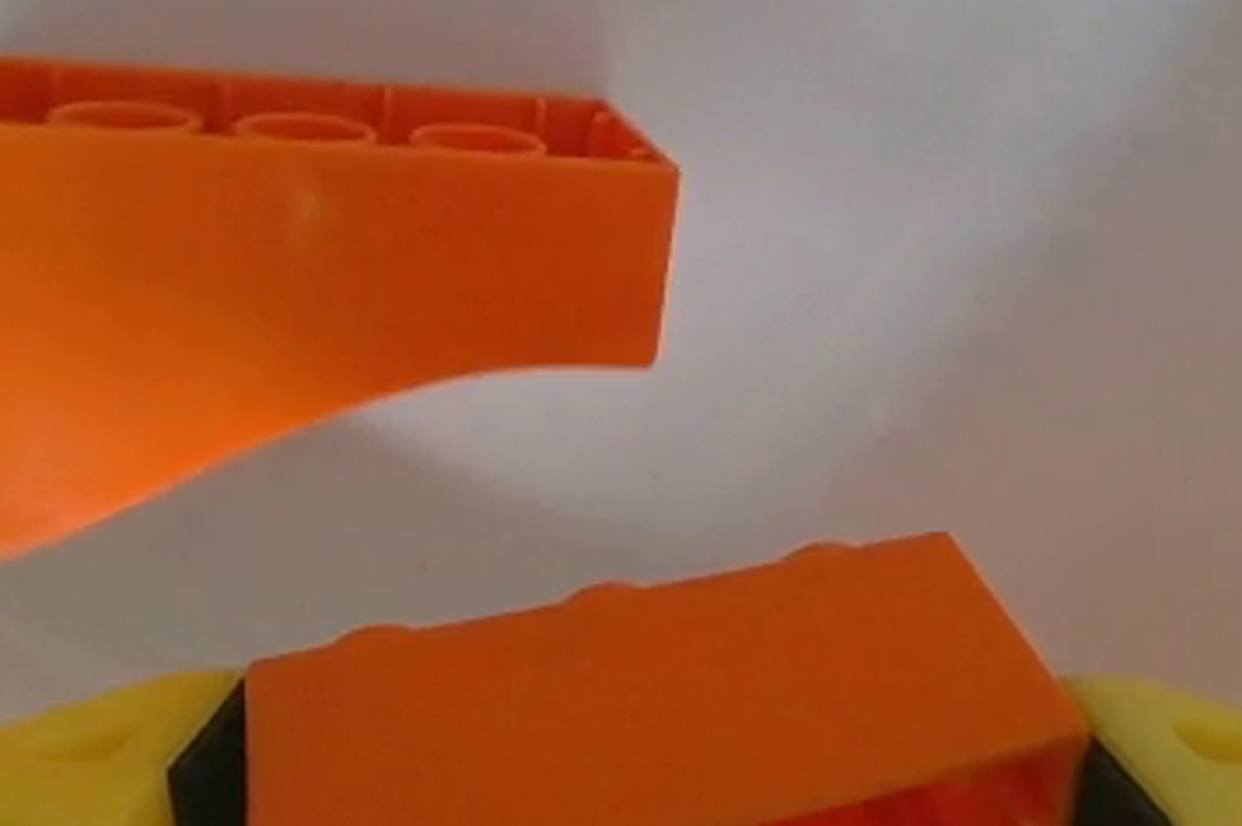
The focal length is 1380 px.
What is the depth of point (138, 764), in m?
0.074
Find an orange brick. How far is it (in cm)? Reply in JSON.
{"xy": [652, 768], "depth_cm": 7.3}
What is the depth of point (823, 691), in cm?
7.8
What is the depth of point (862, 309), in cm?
16.2
